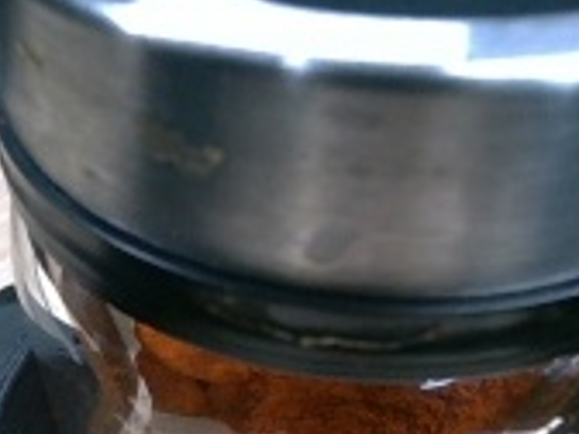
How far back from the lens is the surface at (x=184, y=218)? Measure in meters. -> 0.049
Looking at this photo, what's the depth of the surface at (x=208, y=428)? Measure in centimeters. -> 5.9
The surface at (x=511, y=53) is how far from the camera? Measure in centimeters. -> 4.2
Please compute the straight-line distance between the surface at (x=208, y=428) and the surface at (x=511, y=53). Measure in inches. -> 1.4
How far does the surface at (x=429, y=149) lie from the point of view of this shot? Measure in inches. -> 1.7
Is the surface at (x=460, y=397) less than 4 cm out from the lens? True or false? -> False.
